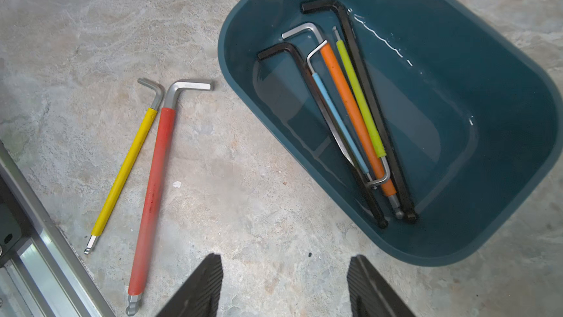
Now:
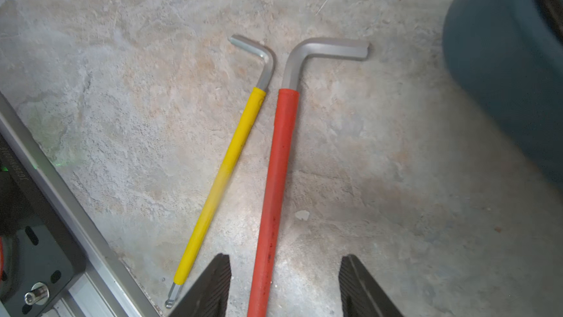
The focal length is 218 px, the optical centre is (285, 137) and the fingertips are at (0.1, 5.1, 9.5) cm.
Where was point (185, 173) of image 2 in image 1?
[106, 163]
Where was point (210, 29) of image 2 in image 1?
[127, 74]
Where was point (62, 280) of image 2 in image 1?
[12, 240]
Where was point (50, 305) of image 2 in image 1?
[1, 262]
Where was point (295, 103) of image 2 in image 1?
[172, 116]
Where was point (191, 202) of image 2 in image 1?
[108, 182]
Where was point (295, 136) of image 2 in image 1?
[174, 136]
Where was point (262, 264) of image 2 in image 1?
[145, 215]
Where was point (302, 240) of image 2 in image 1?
[176, 201]
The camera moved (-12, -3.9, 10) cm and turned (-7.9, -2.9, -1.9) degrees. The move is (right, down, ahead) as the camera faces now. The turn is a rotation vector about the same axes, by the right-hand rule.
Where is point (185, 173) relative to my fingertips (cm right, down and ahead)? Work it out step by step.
Same point in image 1: (106, 163)
Lens distortion: small
With the camera's turn undone = (106, 163) rotated by (7.9, 2.9, 1.9) degrees = (124, 127)
Disparity in x = 124 - 185 = -61 px
Pixels from centre = 124 - 285 = -161 px
Depth = (focal length × move right - pixels from centre × move ahead) / disparity = (218 × (-12) - (-161) × 10) / (-61) = (-2616 - (-1610)) / (-61) = -1006 / (-61) = 16.5 cm
Right of the camera ≈ -7.5 cm
Down from the camera ≈ 2.5 cm
From the fingertips = (right, down, depth) - fingertips = (-7.5, 2.5, 16.5) - (0.1, 5.1, 9.5) = (-7.6, -2.6, 7.0) cm
Would closing now pinch that exact spot? no
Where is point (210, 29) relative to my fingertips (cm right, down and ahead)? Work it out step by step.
Same point in image 1: (127, 74)
Lens distortion: small
With the camera's turn undone = (127, 74) rotated by (7.9, 2.9, 1.9) degrees = (138, 38)
Disparity in x = 138 - 210 = -72 px
Pixels from centre = 138 - 285 = -147 px
Depth = (focal length × move right - pixels from centre × move ahead) / disparity = (218 × (-12) - (-147) × 10) / (-72) = (-2616 - (-1470)) / (-72) = -1146 / (-72) = 15.9 cm
Right of the camera ≈ -5.5 cm
Down from the camera ≈ -7.4 cm
From the fingertips = (right, down, depth) - fingertips = (-5.5, -7.4, 15.9) - (0.1, 5.1, 9.5) = (-5.6, -12.5, 6.4) cm
Would closing now pinch that exact spot? no
